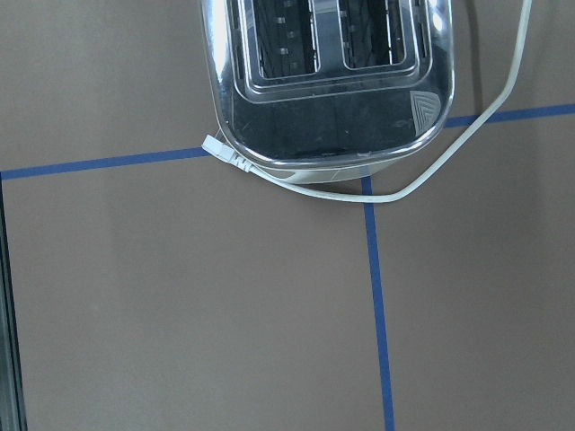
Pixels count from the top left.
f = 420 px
Estimate the camera's range to pixel (147, 274).
1) 45.4 cm
2) 214.5 cm
3) 98.7 cm
1) 45.4 cm
Kindly provide the distance between pixel (134, 175) and pixel (133, 342).
1) 35.8 cm
2) 70.0 cm
3) 18.3 cm
3) 18.3 cm
90 cm: is pixel (133, 342) farther than that from the camera?
1) No
2) Yes
1) No
What distance is there between pixel (274, 158) and pixel (142, 56)?
1) 216.3 cm
2) 108.8 cm
3) 27.5 cm
4) 54.7 cm
3) 27.5 cm
